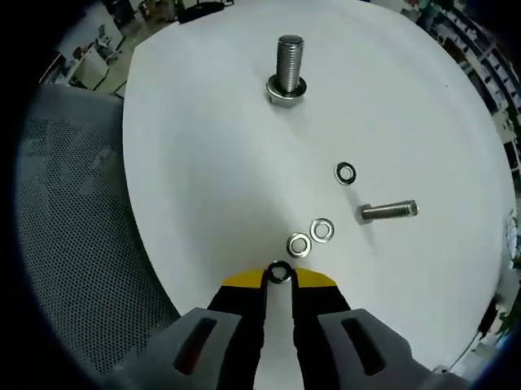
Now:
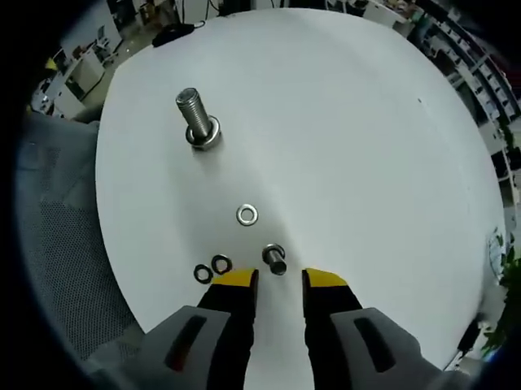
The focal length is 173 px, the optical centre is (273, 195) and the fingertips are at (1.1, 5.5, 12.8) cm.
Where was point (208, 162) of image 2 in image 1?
[292, 118]
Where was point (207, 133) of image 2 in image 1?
[295, 88]
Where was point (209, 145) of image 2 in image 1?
[294, 101]
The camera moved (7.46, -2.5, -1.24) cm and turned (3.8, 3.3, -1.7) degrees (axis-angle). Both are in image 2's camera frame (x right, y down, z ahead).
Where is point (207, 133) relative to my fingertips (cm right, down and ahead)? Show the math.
Same point in image 1: (295, 88)
Lens distortion: too large to triangulate
Depth ≈ 14.9 cm
Right of the camera ≈ -6.2 cm
Down from the camera ≈ -5.9 cm
Offset = (right, down, depth) - fingertips = (-6.2, -5.9, 14.9) - (1.1, 5.5, 12.8) = (-7.3, -11.4, 2.1) cm
Is that point where the fingertips would close? no
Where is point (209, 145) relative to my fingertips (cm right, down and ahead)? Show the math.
Same point in image 1: (294, 101)
Lens distortion: too large to triangulate
Depth ≈ 15.5 cm
Right of the camera ≈ -6.2 cm
Down from the camera ≈ -4.9 cm
Offset = (right, down, depth) - fingertips = (-6.2, -4.9, 15.5) - (1.1, 5.5, 12.8) = (-7.3, -10.4, 2.7) cm
Is that point where the fingertips would close? no
